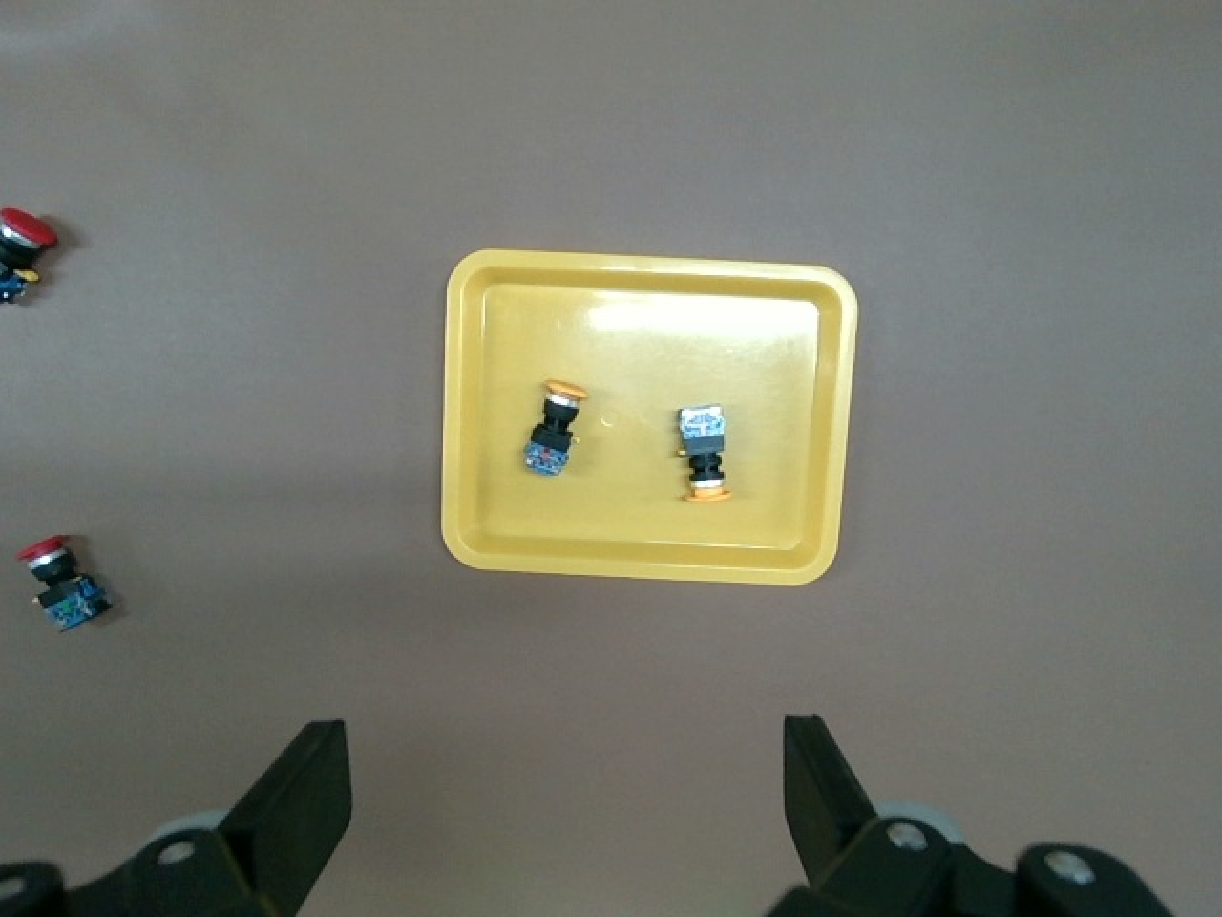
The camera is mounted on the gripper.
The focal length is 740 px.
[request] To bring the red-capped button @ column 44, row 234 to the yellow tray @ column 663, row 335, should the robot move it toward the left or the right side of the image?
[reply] right
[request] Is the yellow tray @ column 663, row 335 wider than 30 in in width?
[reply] no
